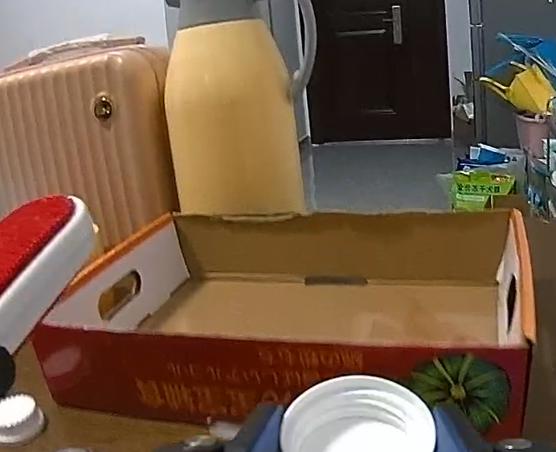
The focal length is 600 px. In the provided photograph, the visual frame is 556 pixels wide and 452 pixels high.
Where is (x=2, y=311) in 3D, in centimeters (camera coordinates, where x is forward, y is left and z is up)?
(21.0, 10.6, -3.0)

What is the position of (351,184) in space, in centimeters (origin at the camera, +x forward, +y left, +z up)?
(393.0, -48.1, 27.4)

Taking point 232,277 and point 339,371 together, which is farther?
point 232,277

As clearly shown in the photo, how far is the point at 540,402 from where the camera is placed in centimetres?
33.6

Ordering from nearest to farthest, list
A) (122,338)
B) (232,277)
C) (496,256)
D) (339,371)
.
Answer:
(339,371) < (122,338) < (496,256) < (232,277)

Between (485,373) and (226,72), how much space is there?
0.411 m

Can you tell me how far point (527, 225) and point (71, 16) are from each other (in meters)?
2.910

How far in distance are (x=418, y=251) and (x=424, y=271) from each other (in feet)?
0.065

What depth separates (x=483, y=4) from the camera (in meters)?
2.778

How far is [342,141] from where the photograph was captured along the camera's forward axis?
494.5 centimetres

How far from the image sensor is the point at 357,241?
531 millimetres

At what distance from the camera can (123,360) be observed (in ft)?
1.191

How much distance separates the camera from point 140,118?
0.623 m

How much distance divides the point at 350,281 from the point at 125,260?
203 mm

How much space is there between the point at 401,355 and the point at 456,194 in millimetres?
2646

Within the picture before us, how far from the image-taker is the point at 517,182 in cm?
267.4

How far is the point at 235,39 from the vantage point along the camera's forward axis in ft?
1.935

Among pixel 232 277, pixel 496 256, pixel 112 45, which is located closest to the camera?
pixel 496 256

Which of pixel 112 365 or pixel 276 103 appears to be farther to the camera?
pixel 276 103

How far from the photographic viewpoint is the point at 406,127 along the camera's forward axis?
472.7cm

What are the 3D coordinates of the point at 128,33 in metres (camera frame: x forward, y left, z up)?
(2.875, 0.777, 0.977)

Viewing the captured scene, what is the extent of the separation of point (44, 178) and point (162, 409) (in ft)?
1.319
